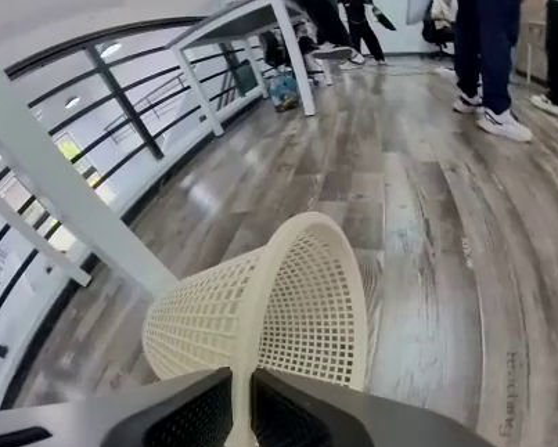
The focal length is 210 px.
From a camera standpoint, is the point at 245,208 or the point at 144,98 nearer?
the point at 245,208

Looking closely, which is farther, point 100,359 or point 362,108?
point 362,108

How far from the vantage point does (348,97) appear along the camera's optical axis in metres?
1.44

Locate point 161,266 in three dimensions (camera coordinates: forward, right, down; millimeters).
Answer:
(295, -189, 64)

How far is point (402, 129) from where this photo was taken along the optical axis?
87.6 centimetres

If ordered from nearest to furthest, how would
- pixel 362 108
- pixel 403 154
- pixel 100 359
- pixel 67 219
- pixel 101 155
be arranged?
pixel 67 219 → pixel 100 359 → pixel 403 154 → pixel 101 155 → pixel 362 108

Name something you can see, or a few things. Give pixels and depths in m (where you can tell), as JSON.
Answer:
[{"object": "curved black railing", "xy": [130, 105], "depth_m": 0.997}, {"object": "plank floor", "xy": [490, 229]}]

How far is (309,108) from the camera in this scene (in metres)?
1.26

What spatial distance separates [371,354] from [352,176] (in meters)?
0.54

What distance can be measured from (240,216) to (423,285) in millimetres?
528

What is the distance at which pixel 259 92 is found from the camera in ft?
7.45

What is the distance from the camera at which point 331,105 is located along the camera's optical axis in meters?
1.36

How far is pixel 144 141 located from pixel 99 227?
1193 millimetres

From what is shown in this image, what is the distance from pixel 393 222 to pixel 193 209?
0.70 meters

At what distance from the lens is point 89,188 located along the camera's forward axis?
0.20 meters

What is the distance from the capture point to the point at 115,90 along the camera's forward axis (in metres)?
0.90

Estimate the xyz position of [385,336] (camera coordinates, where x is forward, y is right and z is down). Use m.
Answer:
(0.312, 0.191, 0.184)

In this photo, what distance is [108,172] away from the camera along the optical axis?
0.92 m
